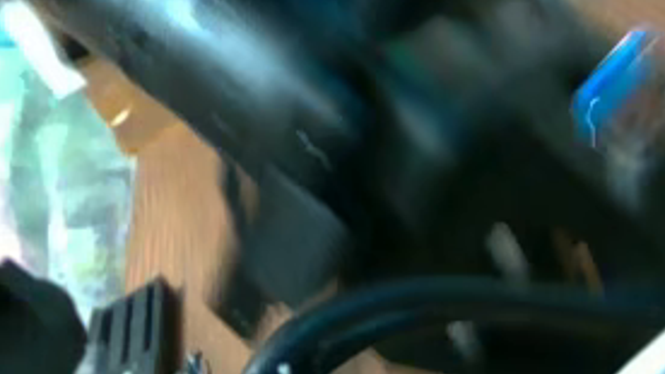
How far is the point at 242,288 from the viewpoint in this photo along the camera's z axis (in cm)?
14.8

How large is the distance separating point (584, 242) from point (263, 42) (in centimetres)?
6.4

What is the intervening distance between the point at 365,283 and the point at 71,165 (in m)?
0.889

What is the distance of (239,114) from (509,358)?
0.066 metres

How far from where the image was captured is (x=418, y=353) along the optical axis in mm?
150

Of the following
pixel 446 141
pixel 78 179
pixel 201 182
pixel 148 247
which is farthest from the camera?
pixel 78 179

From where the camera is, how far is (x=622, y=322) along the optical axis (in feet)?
0.462

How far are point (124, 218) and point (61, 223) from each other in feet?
0.271

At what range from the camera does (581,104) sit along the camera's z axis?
14.3 centimetres

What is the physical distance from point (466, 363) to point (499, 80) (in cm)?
5.3

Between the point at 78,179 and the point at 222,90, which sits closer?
the point at 222,90

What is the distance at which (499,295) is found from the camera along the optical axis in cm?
13.1

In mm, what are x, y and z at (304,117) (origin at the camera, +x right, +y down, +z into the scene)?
(-5, -11, 127)

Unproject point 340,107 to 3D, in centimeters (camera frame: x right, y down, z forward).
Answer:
(0.1, -1.3, 12.6)

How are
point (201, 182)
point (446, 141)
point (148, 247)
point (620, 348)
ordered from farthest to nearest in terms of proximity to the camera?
point (201, 182)
point (148, 247)
point (620, 348)
point (446, 141)

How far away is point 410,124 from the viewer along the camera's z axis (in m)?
0.123

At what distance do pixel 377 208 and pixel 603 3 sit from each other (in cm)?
55.9

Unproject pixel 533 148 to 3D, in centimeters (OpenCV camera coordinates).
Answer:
(3.1, -0.6, 12.8)

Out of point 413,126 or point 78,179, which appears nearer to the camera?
point 413,126

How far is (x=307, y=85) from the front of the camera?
0.424 feet

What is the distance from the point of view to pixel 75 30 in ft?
0.585

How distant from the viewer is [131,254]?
72.6 cm

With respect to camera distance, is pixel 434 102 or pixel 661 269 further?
pixel 661 269
